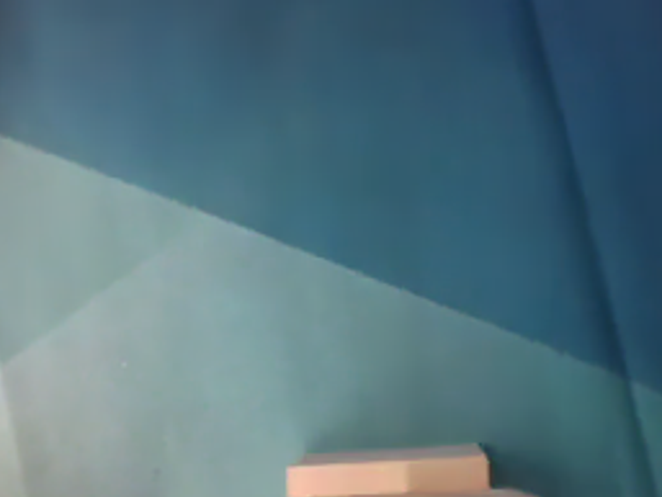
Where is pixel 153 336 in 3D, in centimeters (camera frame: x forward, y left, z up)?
(40.6, 6.1, -3.0)

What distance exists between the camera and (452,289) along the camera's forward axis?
0.399 metres

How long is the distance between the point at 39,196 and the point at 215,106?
0.223ft

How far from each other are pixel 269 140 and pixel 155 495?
0.128 metres

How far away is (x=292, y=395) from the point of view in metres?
0.399

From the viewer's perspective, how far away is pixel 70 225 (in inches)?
16.23

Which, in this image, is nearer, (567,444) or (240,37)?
(567,444)

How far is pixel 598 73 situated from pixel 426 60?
0.199ft

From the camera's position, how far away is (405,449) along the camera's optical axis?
1.284 feet

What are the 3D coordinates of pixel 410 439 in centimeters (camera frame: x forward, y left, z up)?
(39.5, -2.7, -6.5)

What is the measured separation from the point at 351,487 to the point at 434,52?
157 millimetres

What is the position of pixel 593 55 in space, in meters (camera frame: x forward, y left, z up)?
(0.404, -0.092, 0.068)

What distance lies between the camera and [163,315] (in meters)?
0.406

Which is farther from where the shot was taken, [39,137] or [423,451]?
[39,137]

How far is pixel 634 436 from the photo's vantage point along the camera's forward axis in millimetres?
388

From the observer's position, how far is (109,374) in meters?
0.405

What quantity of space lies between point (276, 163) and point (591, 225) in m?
0.112

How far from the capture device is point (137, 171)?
0.413 metres

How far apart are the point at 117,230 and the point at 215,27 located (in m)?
0.079

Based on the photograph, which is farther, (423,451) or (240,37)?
(240,37)

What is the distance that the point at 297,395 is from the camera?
0.399 meters
